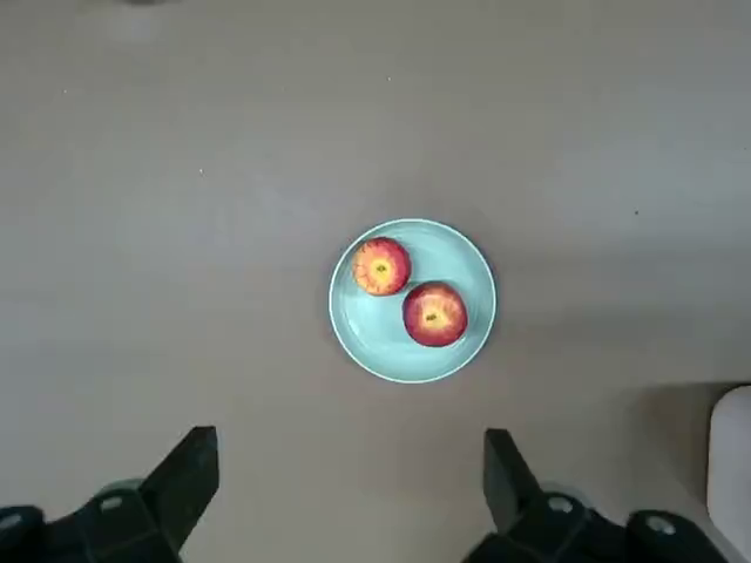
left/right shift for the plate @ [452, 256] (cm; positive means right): +9.2
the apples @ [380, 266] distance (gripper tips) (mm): 361
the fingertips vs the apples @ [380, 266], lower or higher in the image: lower
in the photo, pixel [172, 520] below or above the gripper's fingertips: below
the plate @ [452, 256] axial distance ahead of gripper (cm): 40.6
